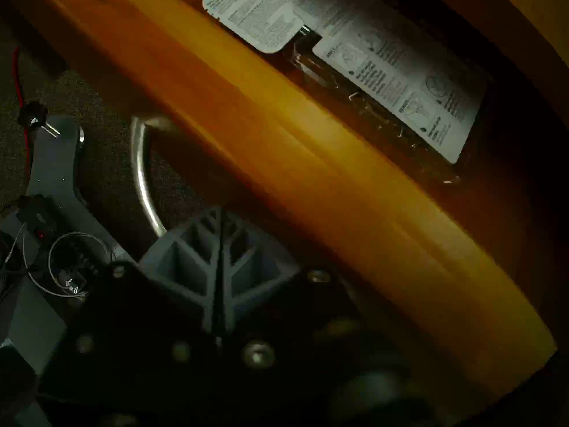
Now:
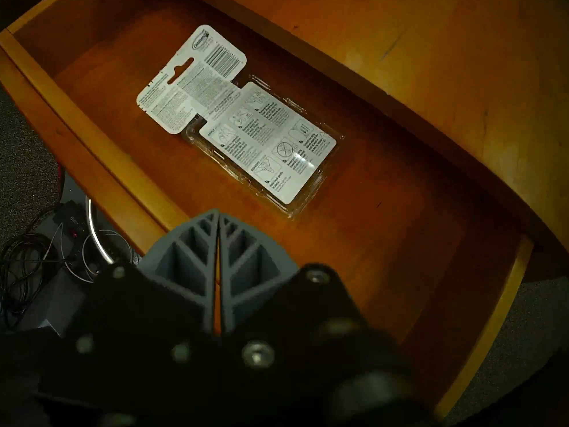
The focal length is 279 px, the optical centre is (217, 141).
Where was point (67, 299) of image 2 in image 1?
[33, 314]
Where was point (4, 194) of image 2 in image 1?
out of view
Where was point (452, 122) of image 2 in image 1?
out of view
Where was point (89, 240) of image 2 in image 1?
[58, 244]
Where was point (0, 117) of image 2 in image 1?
out of view
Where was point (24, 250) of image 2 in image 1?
out of view
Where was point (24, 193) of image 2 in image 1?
out of view
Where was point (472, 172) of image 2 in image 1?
out of view
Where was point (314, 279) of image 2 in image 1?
on the gripper
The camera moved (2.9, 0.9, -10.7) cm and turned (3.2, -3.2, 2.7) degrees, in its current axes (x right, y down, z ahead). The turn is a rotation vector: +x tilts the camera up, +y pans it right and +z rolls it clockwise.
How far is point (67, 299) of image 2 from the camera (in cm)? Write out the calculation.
In image 1: (33, 314)
Lens distortion: too large to triangulate
Estimated depth ≈ 51.2 cm
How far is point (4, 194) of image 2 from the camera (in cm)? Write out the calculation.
In image 1: out of view, so can't triangulate
Estimated depth ≈ 77.5 cm
